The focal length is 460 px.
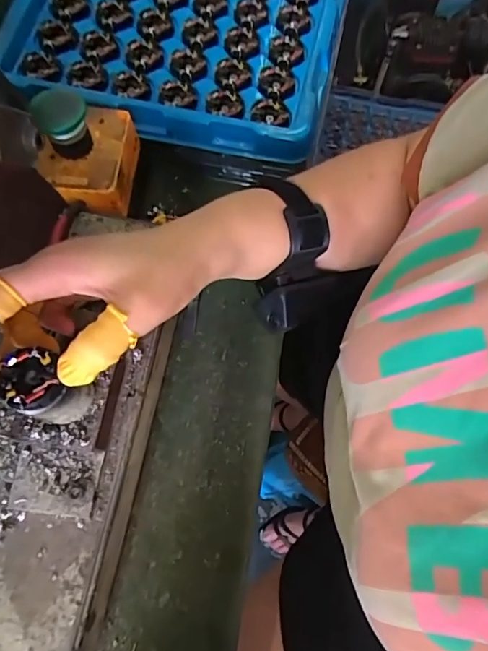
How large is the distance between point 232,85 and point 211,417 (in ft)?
0.93

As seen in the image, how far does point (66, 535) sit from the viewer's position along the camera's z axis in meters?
0.28

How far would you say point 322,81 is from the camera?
418mm

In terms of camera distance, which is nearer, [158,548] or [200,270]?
[200,270]

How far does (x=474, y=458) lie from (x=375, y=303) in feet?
0.35

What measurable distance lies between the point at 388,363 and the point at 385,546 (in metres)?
0.10

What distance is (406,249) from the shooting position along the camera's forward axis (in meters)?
0.28

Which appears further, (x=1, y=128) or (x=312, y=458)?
(x=312, y=458)

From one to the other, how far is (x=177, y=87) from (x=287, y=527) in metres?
0.71

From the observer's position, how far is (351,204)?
32.9 centimetres

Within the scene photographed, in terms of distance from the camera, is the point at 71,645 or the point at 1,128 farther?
the point at 71,645

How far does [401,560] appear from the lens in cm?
23.5

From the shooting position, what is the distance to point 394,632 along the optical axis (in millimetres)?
236

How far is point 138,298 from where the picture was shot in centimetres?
23.1

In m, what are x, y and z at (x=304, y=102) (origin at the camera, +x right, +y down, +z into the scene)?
(0.051, -0.177, 0.374)

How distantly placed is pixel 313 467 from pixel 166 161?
42.3 cm

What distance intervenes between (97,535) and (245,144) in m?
0.31

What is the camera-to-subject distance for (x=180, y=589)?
0.31m

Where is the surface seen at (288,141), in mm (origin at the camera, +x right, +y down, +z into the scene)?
(38, -145, 372)

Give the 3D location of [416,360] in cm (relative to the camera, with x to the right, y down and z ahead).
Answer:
(9.7, 2.0, 24.7)

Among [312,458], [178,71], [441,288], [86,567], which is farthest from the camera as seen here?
[312,458]

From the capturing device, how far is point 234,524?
1.065ft

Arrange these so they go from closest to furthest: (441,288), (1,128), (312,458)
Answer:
(1,128) → (441,288) → (312,458)
